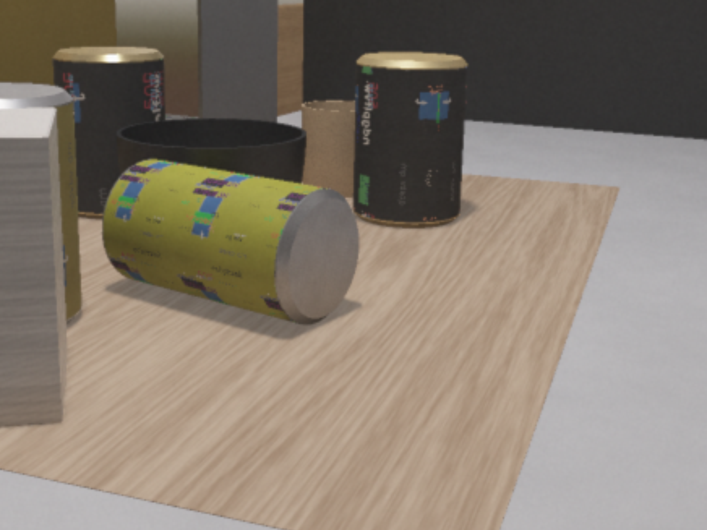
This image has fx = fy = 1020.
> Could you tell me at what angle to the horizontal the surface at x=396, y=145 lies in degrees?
90°
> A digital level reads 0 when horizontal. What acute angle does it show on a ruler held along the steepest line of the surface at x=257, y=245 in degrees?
72°
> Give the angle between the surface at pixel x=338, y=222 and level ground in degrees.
90°
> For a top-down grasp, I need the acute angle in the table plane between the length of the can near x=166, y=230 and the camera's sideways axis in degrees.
34°
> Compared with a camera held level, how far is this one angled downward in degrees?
17°
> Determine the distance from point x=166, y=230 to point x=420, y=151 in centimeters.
22 cm
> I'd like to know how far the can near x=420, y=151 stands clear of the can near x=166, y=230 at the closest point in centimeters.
14 cm
